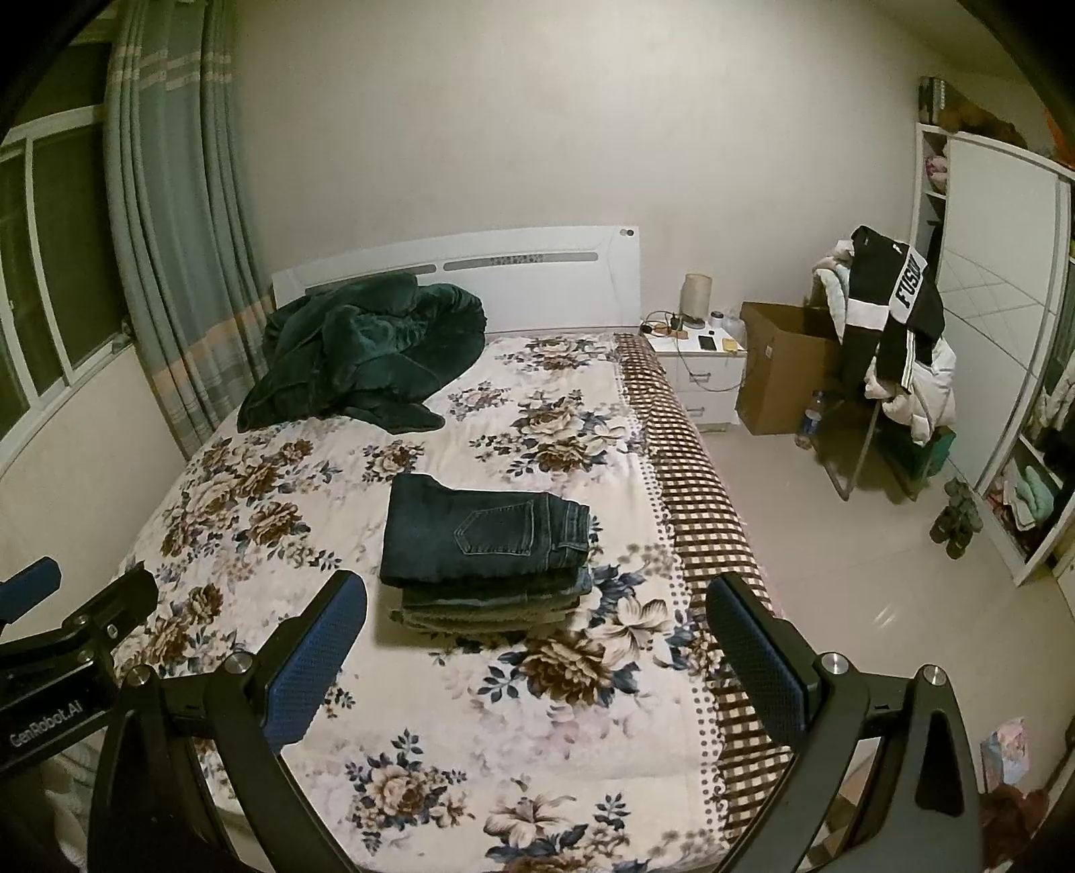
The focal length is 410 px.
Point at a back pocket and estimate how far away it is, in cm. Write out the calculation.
Position in the image: (505, 528)
Edges: (457, 528), (533, 528)
Span in pixels = 533 − 457 = 76 px
Physical span ≈ 11.9 cm
Distance from the camera = focal length × physical span ÷ span in pixels = 410 × 11.9 ÷ 76 = 64.2 cm
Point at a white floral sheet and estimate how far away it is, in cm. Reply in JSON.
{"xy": [546, 750], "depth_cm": 50.0}
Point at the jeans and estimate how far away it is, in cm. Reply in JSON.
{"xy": [442, 534], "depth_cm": 61.6}
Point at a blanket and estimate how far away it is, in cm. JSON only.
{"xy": [363, 350], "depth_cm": 123.0}
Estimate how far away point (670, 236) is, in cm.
163.3
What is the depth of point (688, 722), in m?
0.497
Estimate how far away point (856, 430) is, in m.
1.725
